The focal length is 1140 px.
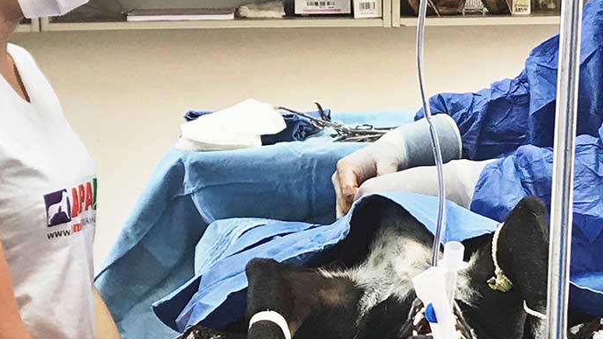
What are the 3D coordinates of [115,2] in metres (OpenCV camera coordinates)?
(-0.42, -0.38, 2.58)

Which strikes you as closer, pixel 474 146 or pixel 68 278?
pixel 68 278

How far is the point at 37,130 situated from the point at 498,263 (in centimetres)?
49

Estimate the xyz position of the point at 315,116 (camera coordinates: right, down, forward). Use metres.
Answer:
(0.02, -0.09, 1.88)

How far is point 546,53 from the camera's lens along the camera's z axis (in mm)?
1635

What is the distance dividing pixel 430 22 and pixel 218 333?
151cm

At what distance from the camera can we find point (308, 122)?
1.81 metres

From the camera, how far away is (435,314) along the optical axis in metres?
0.80

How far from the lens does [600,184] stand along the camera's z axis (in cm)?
110

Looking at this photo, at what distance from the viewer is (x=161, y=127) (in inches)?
106

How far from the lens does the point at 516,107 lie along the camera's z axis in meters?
1.65

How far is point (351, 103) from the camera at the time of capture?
2676 mm

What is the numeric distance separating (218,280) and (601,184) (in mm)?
403

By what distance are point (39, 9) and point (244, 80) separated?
144 centimetres

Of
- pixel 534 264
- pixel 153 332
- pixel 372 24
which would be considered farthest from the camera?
pixel 372 24

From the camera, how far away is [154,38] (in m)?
2.63

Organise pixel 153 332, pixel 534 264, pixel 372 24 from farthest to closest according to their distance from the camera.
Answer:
pixel 372 24, pixel 153 332, pixel 534 264

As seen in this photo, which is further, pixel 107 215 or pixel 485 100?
pixel 107 215

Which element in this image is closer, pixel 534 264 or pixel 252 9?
pixel 534 264

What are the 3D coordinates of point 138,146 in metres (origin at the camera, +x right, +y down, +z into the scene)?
(-0.39, -0.06, 2.70)

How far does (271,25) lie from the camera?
98.5 inches

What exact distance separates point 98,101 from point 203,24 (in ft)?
1.14

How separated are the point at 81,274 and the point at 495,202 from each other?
44 centimetres
